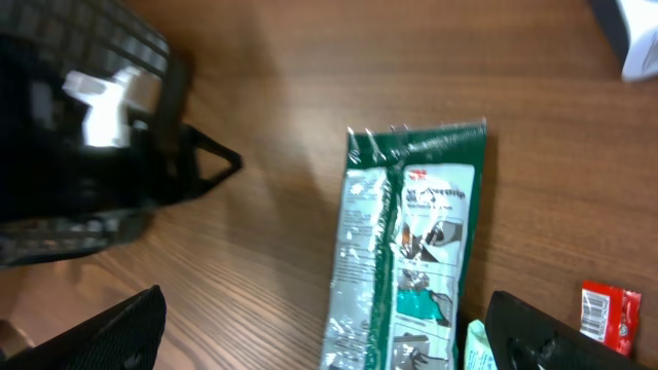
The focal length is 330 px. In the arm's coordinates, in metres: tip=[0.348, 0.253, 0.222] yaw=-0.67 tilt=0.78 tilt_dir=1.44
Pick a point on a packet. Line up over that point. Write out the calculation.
Packet: pixel (409, 198)
Spot straight below the gripper: (439, 276)
Gap right in the picture ≈ -0.025 m
Gap up in the picture ≈ 0.068 m
Picture right, in the arm's axes = (cos(yaw), sin(yaw)) = (cos(-0.67), sin(-0.67)) = (0.784, -0.621)
Picture up, in the arm's axes = (-sin(yaw), cos(yaw)) = (0.621, 0.784)
Move = gap right × picture right + gap up × picture up = -0.025 × (0.784, -0.621) + 0.068 × (0.621, 0.784) = (0.023, 0.069) m
Goal = tip + move = (0.348, 0.253) + (0.023, 0.069) = (0.371, 0.322) m
Distance to move = √(0.023² + 0.069²) = 0.073 m
Lined up already (within 0.02 m)? 0.073 ≥ 0.02, so no
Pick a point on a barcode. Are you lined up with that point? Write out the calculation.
Barcode: pixel (594, 301)
Spot straight below the gripper: (439, 276)
Gap right in the picture ≈ 0.104 m
Gap up in the picture ≈ -0.016 m
Picture right, in the arm's axes = (cos(yaw), sin(yaw)) = (cos(-0.67), sin(-0.67)) = (0.784, -0.621)
Picture up, in the arm's axes = (-sin(yaw), cos(yaw)) = (0.621, 0.784)
Move = gap right × picture right + gap up × picture up = 0.104 × (0.784, -0.621) + (-0.016) × (0.621, 0.784) = (0.072, -0.077) m
Goal = tip + move = (0.348, 0.253) + (0.072, -0.077) = (0.420, 0.176) m
Distance to move = √(0.072² + (-0.077)²) = 0.105 m
Lined up (within 0.02 m)? 0.105 ≥ 0.02, so no
